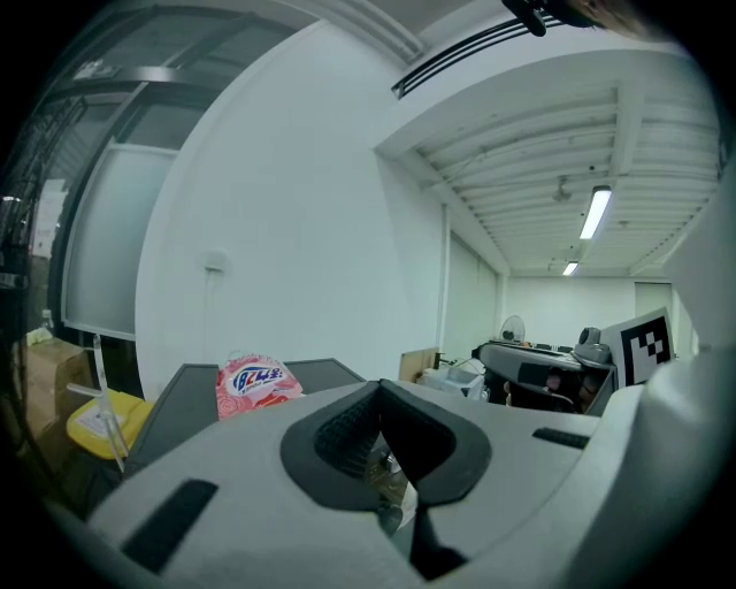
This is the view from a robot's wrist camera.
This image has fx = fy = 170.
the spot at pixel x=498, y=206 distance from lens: 194 cm.
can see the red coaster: No.
